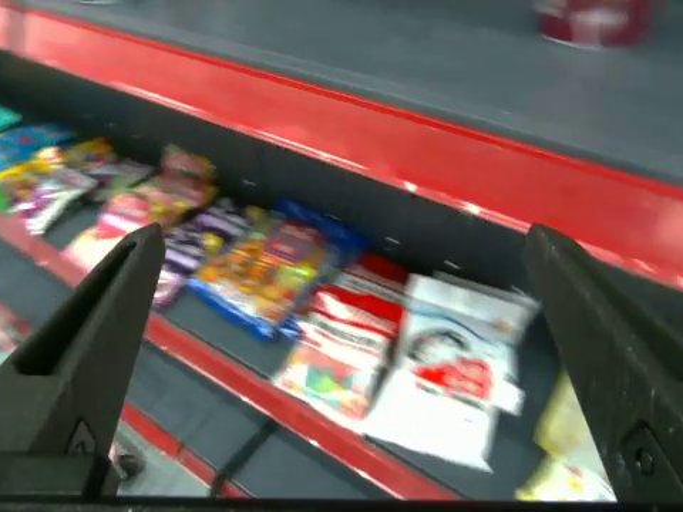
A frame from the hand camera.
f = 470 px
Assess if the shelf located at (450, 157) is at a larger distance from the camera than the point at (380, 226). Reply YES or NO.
NO.

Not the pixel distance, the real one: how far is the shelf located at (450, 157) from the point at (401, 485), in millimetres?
About 436 millimetres.

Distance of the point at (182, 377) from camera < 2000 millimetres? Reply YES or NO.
YES.

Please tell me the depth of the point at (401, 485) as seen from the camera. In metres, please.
Estimated at 0.54 metres.

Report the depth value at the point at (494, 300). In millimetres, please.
That's 617 millimetres.

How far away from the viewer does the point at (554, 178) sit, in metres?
It's about 0.22 metres away.

